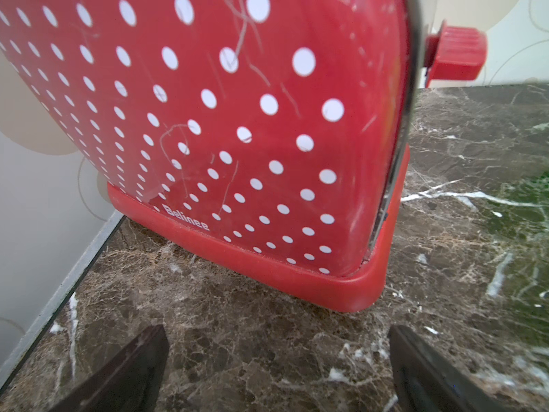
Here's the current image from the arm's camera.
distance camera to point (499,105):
28.7 centimetres
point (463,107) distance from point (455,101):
1.6 centimetres
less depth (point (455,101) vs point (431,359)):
Point (431,359)
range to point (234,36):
6.7 centimetres
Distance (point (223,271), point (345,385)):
11.6 centimetres
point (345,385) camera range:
14.1 centimetres
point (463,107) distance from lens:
29.4 centimetres
